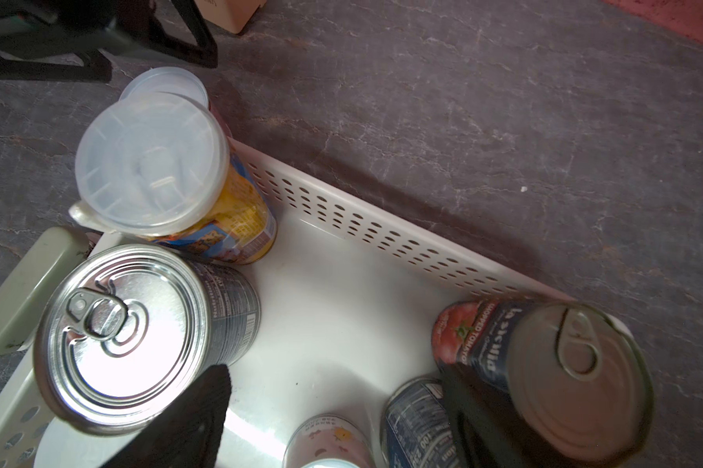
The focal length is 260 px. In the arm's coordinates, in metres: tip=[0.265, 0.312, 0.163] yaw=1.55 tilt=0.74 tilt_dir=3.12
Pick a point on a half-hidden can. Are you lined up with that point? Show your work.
Half-hidden can: at (412, 423)
Going straight down, the gripper lands at: (334, 338)
Gap right in the image: about 0.052 m
Gap up in the image: about -0.044 m
Image right, in the arm's axes = (cos(yaw), sin(yaw)) = (cos(1.55), sin(1.55)) = (0.021, 1.000)
Image up, in the arm's axes = (-sin(yaw), cos(yaw)) = (-1.000, 0.021)
Move = gap right * image right + gap up * image up = 0.052 * (0.021, 1.000) + (-0.044) * (-1.000, 0.021) = (0.045, 0.051) m
Target = tip + move = (0.265, 0.312) + (0.045, 0.051) = (0.310, 0.363) m
Distance to move = sqrt(0.045^2 + 0.051^2) = 0.068 m
Lined up (within 0.02 m)? 0.068 >= 0.02, so no
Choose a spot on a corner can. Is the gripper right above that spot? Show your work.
Corner can: at (572, 387)
Going straight down, the gripper lands at: (334, 338)
Gap right in the image: about 0.122 m
Gap up in the image: about -0.012 m
Image right, in the arm's axes = (cos(yaw), sin(yaw)) = (cos(1.55), sin(1.55)) = (0.021, 1.000)
Image up, in the arm's axes = (-sin(yaw), cos(yaw)) = (-1.000, 0.021)
Move = gap right * image right + gap up * image up = 0.122 * (0.021, 1.000) + (-0.012) * (-1.000, 0.021) = (0.015, 0.122) m
Target = tip + move = (0.265, 0.312) + (0.015, 0.122) = (0.280, 0.434) m
Distance to move = sqrt(0.015^2 + 0.122^2) = 0.123 m
Lined up (within 0.02 m)? 0.123 >= 0.02, so no
